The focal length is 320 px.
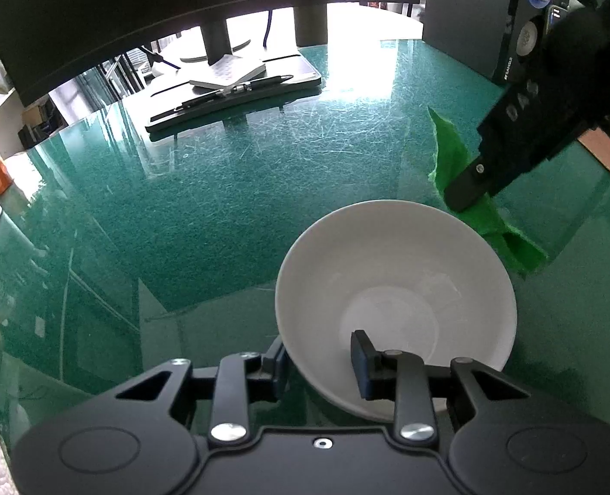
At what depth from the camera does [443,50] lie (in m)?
0.445

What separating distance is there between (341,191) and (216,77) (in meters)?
0.255

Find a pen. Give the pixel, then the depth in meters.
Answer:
(241, 89), 0.341 meters

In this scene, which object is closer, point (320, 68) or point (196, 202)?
point (196, 202)

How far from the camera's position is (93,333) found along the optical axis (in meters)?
0.189

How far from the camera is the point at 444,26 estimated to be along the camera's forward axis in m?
0.413

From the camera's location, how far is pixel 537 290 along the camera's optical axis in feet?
0.592

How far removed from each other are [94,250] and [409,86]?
0.395 metres

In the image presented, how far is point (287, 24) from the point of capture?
697 mm

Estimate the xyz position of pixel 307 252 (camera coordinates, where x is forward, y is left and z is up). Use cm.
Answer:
(14.6, -0.1, -0.2)

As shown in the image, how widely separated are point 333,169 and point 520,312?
183 millimetres

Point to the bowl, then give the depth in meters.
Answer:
(394, 284), 0.161 meters

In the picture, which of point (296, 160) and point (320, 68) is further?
point (320, 68)

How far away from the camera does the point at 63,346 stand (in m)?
0.184

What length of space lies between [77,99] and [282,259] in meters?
2.160

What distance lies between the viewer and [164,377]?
0.079 metres

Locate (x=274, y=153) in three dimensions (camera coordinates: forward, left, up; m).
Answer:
(0.284, 0.029, 0.086)

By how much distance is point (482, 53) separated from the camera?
1.205 ft
